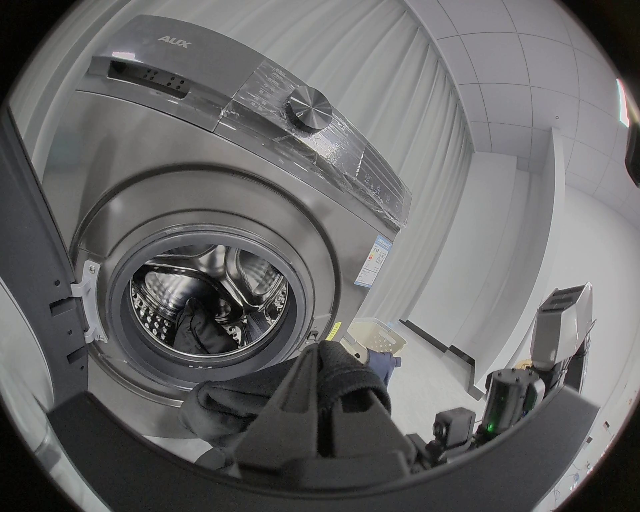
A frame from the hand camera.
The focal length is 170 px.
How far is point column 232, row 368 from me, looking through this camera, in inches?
12.1 in
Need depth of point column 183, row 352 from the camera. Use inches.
10.9 in
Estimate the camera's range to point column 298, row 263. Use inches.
10.5 in
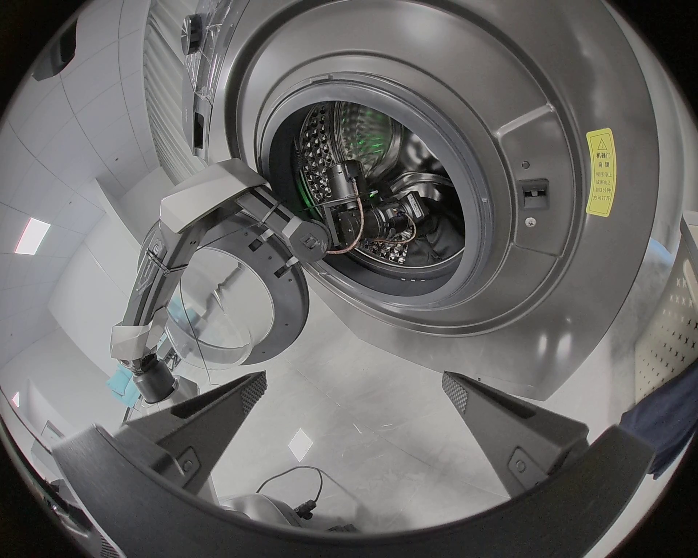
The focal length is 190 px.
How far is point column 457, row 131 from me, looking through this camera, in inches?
3.6 in
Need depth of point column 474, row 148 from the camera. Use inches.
3.7 in
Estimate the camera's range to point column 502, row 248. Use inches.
5.2 in
